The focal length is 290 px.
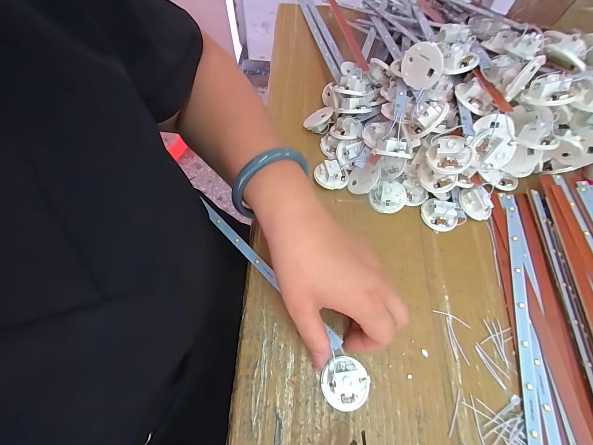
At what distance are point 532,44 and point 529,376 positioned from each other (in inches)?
11.17

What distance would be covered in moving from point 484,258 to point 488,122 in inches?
5.15

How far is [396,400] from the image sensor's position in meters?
0.235

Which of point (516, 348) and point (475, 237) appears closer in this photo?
point (516, 348)

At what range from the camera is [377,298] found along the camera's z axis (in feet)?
0.647

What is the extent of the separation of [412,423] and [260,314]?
0.150 metres

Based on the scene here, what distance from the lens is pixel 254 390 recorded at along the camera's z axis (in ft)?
0.770

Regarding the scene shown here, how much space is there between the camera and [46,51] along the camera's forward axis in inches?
5.31

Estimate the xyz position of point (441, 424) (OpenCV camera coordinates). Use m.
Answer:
(0.116, 0.161, 0.228)

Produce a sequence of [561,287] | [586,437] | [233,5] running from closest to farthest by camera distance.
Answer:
[586,437] → [561,287] → [233,5]

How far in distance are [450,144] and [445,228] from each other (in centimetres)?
9.2

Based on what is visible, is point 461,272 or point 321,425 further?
point 461,272

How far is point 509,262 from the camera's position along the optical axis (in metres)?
0.282

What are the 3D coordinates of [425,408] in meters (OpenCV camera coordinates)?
(0.105, 0.152, 0.232)

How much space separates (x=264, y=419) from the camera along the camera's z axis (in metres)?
0.226

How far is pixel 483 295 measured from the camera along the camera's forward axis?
0.894ft

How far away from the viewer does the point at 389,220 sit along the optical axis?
0.991ft

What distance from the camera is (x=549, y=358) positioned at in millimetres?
244

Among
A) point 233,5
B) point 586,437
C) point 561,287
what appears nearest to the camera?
point 586,437

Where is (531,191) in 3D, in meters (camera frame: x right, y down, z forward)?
(0.255, -0.033, 0.309)

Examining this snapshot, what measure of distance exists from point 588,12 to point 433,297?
342mm

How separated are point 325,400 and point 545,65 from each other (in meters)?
0.349

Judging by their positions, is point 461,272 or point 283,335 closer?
point 283,335
